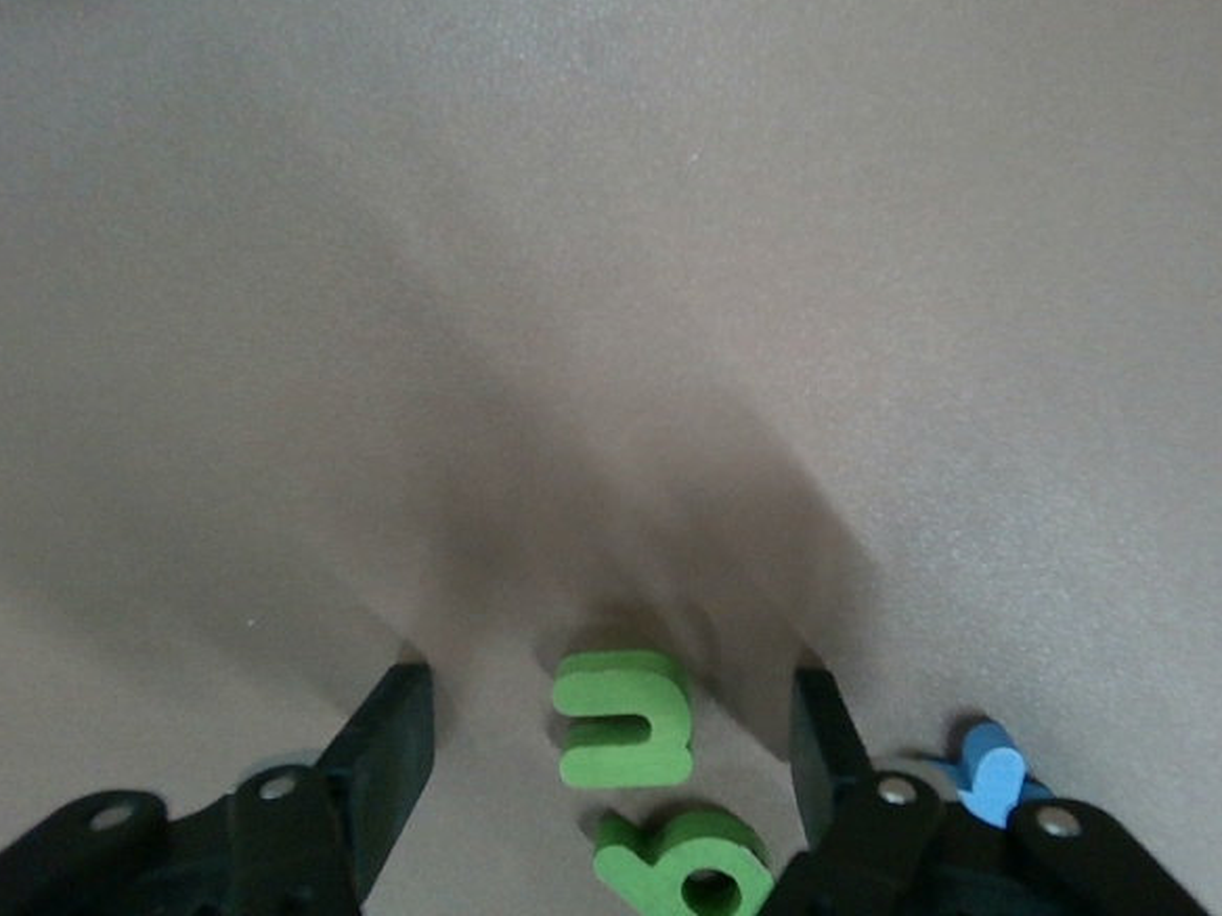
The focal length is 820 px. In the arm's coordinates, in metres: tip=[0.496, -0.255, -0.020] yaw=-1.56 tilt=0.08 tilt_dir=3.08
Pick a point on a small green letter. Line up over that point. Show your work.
Small green letter: at (623, 717)
Spot straight below the gripper: (609, 729)
Offset right in the picture ≈ 0.003 m
Offset up in the picture ≈ 0.009 m
Picture right, in the arm's axes = (cos(yaw), sin(yaw)) = (cos(-1.56), sin(-1.56)) = (0.011, -1.000)
Picture up, in the arm's axes = (-sin(yaw), cos(yaw)) = (1.000, 0.011)
Move = offset right × picture right + offset up × picture up = 0.003 × (0.011, -1.000) + 0.009 × (1.000, 0.011) = (0.009, -0.003) m
Goal = tip + move = (0.496, -0.255) + (0.009, -0.003) = (0.505, -0.258) m
Length of the move = √(0.009² + (-0.003)²) = 0.009 m
Lined up before the move (within 0.02 m)? 0.009 < 0.02, so yes
